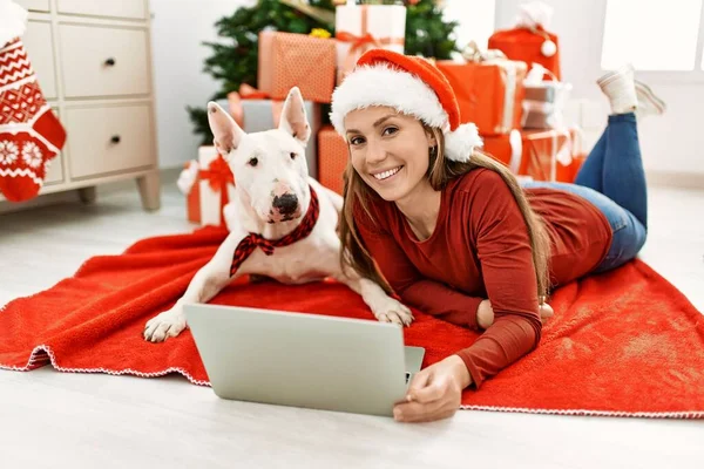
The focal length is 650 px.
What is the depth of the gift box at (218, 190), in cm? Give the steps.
Edge pixels: (213, 146), (213, 225)
True span ≈ 28.0 cm
Span in pixels = 225 − 146 = 79 px
Depth = focal length × true span / span in pixels = 650 × 28.0 / 79 = 230.4 cm
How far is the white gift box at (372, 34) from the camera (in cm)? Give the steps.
Edge pixels: (339, 5), (339, 83)
True span ≈ 28.3 cm
Span in pixels = 83 − 5 = 78 px
Depth = focal length × true span / span in pixels = 650 × 28.3 / 78 = 235.8 cm
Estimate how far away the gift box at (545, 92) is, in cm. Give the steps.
Edge pixels: (537, 64), (537, 129)
True span ≈ 26.2 cm
Span in pixels = 129 − 64 = 65 px
Depth = focal length × true span / span in pixels = 650 × 26.2 / 65 = 262.0 cm
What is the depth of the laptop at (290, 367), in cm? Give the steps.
Edge pixels: (193, 338), (422, 364)
True span ≈ 36.2 cm
Span in pixels = √((422 − 193)² + (364 − 338)²) = 230 px
Depth = focal length × true span / span in pixels = 650 × 36.2 / 230 = 102.3 cm
